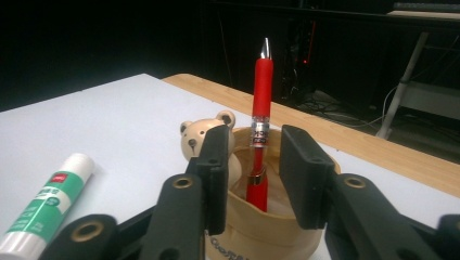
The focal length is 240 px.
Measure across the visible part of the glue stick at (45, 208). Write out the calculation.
Actual span ≈ 2.5 cm
Edges: (33, 200), (62, 220)
Apparent span = √((62 − 33)² + (220 − 200)²) = 35 px
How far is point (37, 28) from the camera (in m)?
0.847
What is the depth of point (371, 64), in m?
1.427
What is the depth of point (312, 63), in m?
1.914
